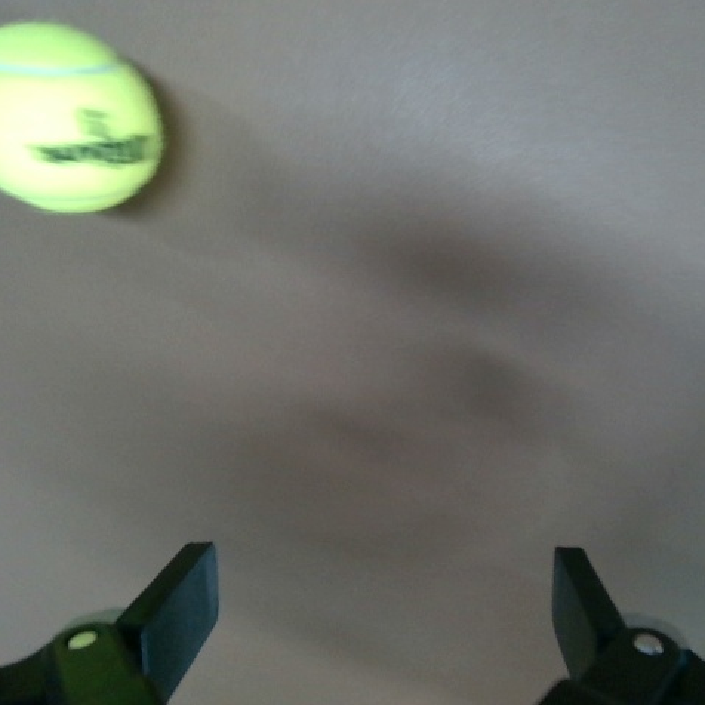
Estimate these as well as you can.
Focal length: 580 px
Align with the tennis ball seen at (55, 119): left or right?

Left

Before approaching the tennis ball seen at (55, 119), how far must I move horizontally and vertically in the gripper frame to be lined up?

12.0 cm left, then 13.7 cm up

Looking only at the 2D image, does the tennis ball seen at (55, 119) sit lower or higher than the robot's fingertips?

Higher

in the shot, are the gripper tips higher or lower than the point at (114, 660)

Higher

